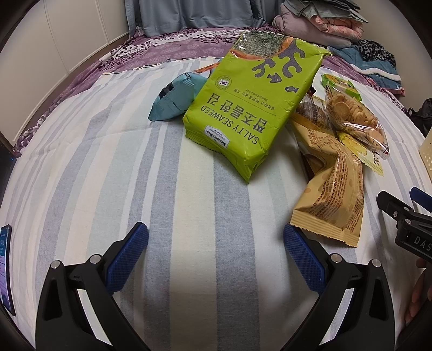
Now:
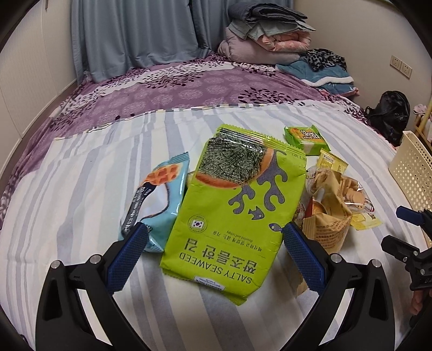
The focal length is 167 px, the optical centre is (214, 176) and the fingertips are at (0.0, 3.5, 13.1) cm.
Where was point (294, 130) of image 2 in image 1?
[330, 76]
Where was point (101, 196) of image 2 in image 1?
[143, 93]
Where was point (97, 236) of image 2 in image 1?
[130, 116]
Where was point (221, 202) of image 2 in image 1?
[246, 68]
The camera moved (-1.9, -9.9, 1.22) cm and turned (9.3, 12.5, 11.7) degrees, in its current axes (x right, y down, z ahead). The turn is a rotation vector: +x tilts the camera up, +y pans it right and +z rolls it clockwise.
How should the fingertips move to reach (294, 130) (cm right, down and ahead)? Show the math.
In image 1: (330, 76)
Lens distortion: too large to triangulate
Depth by eye ≈ 26.6 cm
Right of the camera ≈ 14.4 cm
Down from the camera ≈ -8.4 cm
Offset = (right, down, depth) - fingertips = (14.4, -8.4, 26.6) - (0.0, 3.5, 13.1) = (14.4, -11.9, 13.5) cm
Would the fingertips close on that exact spot? no
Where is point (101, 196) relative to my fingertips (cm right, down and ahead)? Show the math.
In image 1: (143, 93)
Lens distortion: too large to triangulate
Depth by eye ≈ 20.2 cm
Right of the camera ≈ -16.6 cm
Down from the camera ≈ 2.9 cm
Offset = (right, down, depth) - fingertips = (-16.6, 2.9, 20.2) - (0.0, 3.5, 13.1) = (-16.6, -0.6, 7.1) cm
Would the fingertips close on that exact spot? no
